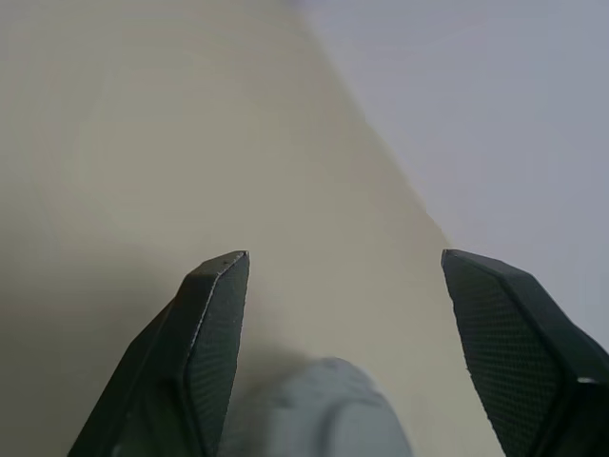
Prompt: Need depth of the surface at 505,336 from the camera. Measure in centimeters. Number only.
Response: 7

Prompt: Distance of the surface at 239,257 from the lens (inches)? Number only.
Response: 4

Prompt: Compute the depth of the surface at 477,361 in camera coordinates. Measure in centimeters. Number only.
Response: 8

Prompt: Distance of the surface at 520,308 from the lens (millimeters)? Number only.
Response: 68

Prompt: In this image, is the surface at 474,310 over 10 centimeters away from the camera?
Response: no

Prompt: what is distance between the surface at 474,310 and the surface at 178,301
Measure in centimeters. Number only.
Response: 6

